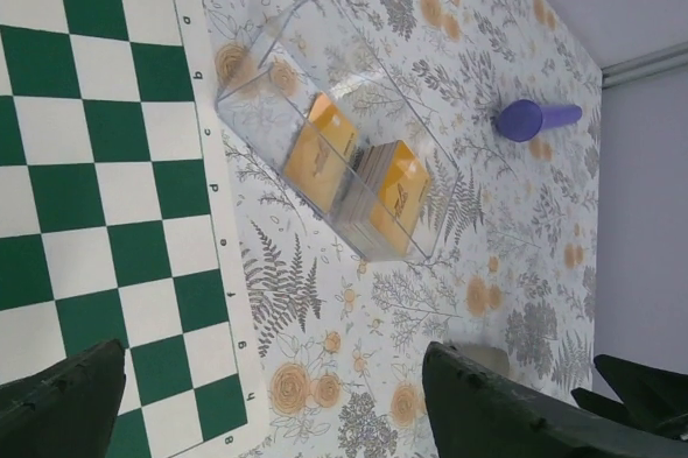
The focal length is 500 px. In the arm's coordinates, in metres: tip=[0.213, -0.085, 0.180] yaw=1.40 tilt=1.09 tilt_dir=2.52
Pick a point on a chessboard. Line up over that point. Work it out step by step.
Chessboard: at (6, 218)
Where the gripper would land: (74, 331)
Error right in the picture: about -0.038 m
Error up in the picture: about 0.059 m
Picture right, in the arm's axes = (cos(yaw), sin(yaw)) = (cos(1.40), sin(1.40)) = (0.170, 0.985)
Picture up, in the arm's axes = (-sin(yaw), cos(yaw)) = (-0.985, 0.170)
Move = error right * picture right + error up * picture up = -0.038 * (0.170, 0.985) + 0.059 * (-0.985, 0.170) = (-0.065, -0.027) m
New position = tip + move = (0.213, -0.085) + (-0.065, -0.027) = (0.148, -0.112) m
Distance to move = sqrt((-0.065)^2 + (-0.027)^2) = 0.070 m
Lined up before moving (within 0.02 m)? 0.070 >= 0.02, so no
